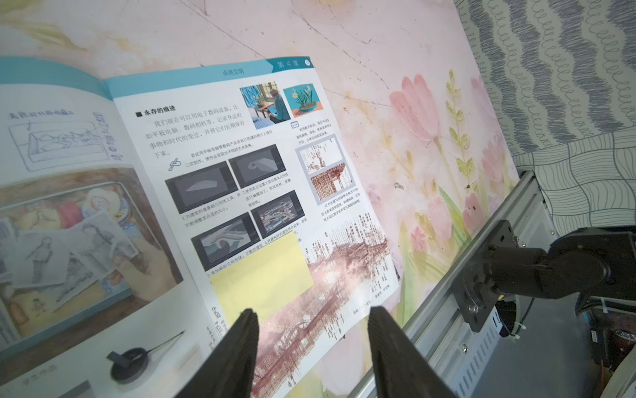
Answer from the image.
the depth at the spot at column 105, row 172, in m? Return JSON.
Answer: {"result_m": 0.140}
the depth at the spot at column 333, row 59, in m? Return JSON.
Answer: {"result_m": 0.260}
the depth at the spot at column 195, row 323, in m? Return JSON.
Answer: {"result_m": 0.159}
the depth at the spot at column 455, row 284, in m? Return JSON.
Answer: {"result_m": 0.295}
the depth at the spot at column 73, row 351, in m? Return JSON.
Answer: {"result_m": 0.116}
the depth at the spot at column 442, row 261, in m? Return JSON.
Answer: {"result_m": 0.298}
